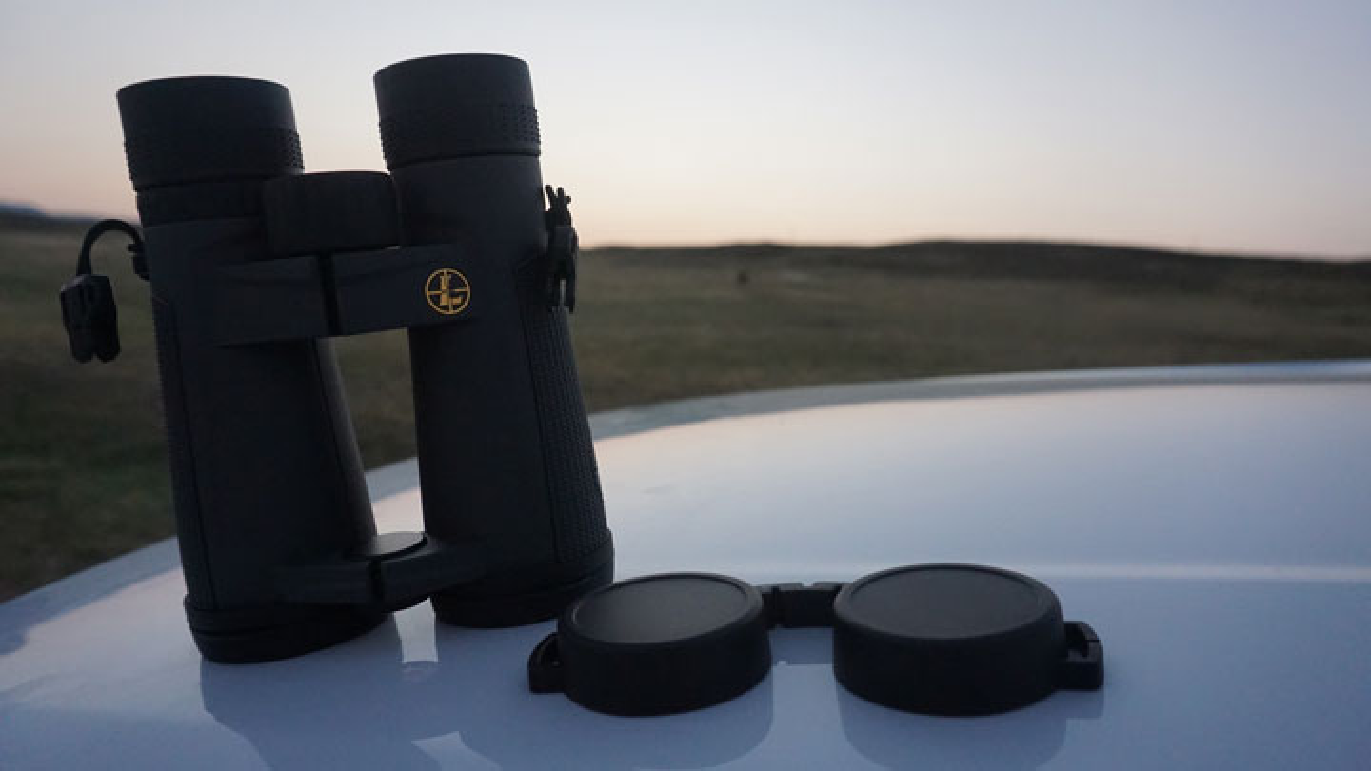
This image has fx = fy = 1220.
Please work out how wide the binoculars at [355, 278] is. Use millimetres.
134 mm
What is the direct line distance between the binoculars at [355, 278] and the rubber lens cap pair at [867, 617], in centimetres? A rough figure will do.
16 cm
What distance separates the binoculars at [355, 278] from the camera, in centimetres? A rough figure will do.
32 cm
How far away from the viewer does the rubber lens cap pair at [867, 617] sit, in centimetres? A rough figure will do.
28 cm
